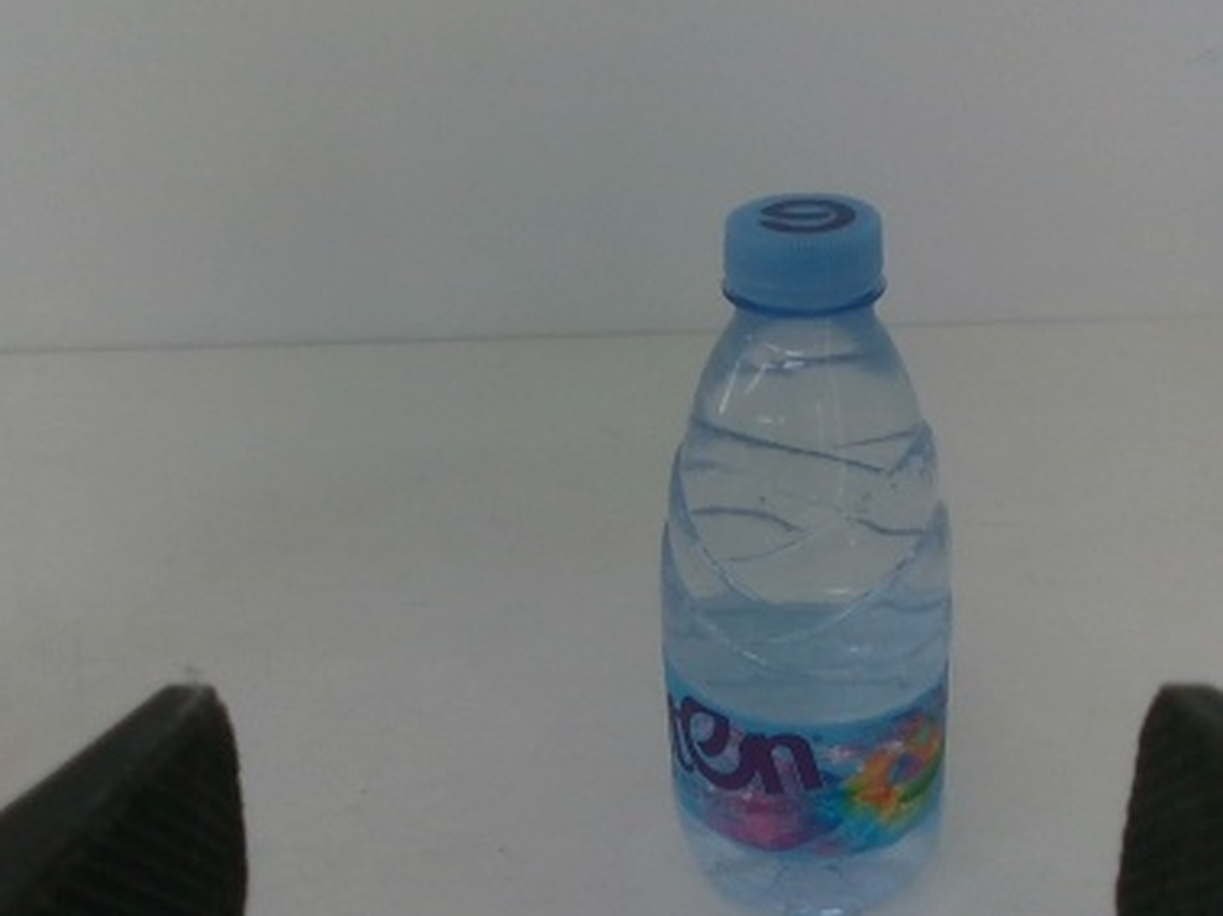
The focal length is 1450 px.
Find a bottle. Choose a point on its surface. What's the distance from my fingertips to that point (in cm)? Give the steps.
Where the fingertips would meet: pixel (676, 807), depth ~ 11.9 cm
Bottle: pixel (805, 530), depth ~ 29.8 cm
Forward = object depth - fingertip depth = 29.8 - 11.9 = 17.9 cm
Right of the fingertips ~ 3.7 cm
Down from the fingertips ~ -0.8 cm
Distance = sqrt(forward**2 + right**2 + down**2) = sqrt(17.9**2 + 3.7**2 + (-0.8)**2) = 18.3 cm
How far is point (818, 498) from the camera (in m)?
0.30
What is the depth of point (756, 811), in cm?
31.9
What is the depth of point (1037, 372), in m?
0.59
